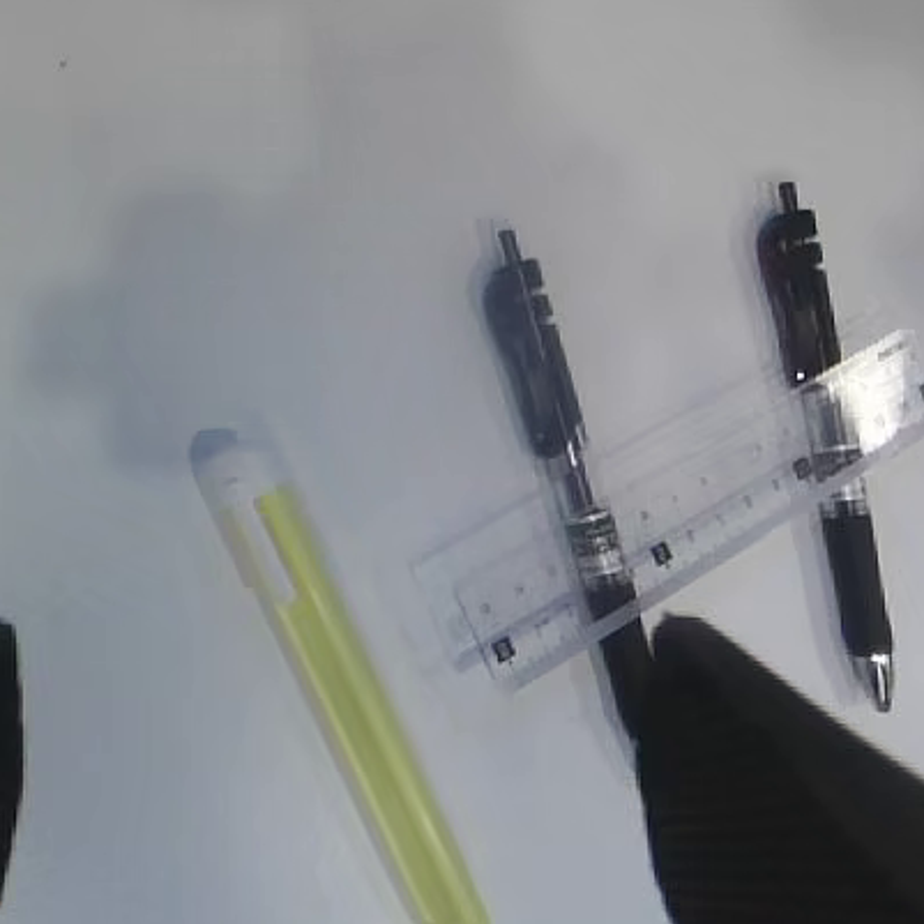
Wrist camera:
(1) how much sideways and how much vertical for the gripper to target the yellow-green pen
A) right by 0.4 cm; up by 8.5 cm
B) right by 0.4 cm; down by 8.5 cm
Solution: B)
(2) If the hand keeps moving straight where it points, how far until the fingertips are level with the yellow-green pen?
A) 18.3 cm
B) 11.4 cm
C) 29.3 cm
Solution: B)
